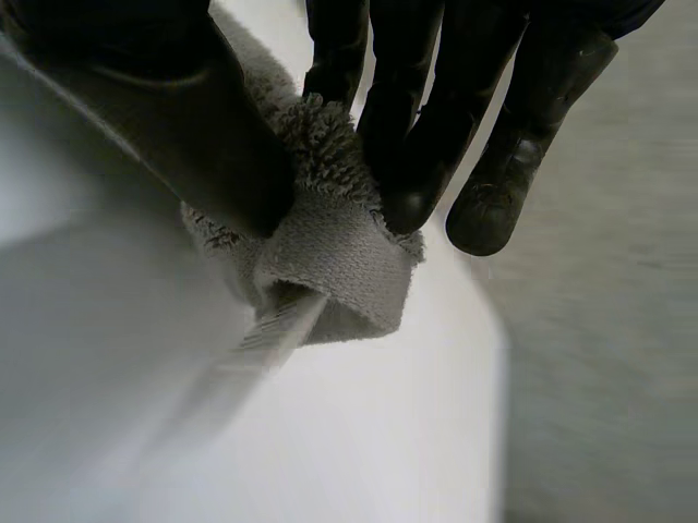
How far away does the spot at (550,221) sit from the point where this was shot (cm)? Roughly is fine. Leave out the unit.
58
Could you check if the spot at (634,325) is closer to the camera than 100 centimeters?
Yes
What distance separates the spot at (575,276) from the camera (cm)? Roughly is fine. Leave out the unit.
60
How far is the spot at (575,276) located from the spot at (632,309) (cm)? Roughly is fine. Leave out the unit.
9
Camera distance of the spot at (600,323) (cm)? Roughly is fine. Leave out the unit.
61
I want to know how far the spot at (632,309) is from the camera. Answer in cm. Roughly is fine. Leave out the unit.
58
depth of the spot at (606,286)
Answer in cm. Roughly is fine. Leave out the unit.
59
